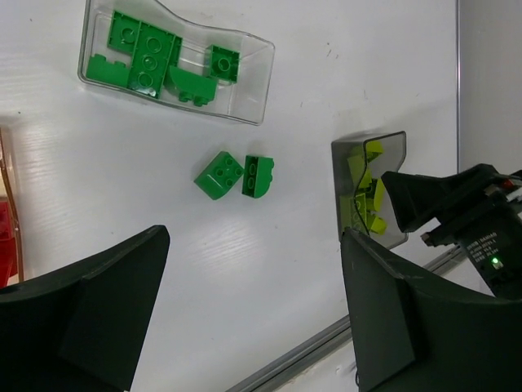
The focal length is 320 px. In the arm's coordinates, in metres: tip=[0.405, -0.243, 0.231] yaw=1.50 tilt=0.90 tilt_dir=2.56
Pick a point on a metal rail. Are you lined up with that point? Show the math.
Metal rail: at (326, 343)
Spot straight below the gripper: (148, 190)
Offset right in the image ≈ 0.267 m
Offset up in the image ≈ -0.262 m
Image right, in the arm's axes = (cos(yaw), sin(yaw)) = (cos(1.50), sin(1.50)) = (0.071, 0.997)
Image up, in the arm's axes = (-sin(yaw), cos(yaw)) = (-0.997, 0.071)
Move = offset right × image right + offset up × image up = 0.267 × (0.071, 0.997) + (-0.262) × (-0.997, 0.071) = (0.280, 0.248) m
Target = tip + move = (0.405, -0.243) + (0.280, 0.248) = (0.685, 0.005) m
Distance to move = √(0.280² + 0.248²) = 0.374 m
Lined up (within 0.02 m)? 0.374 ≥ 0.02, so no
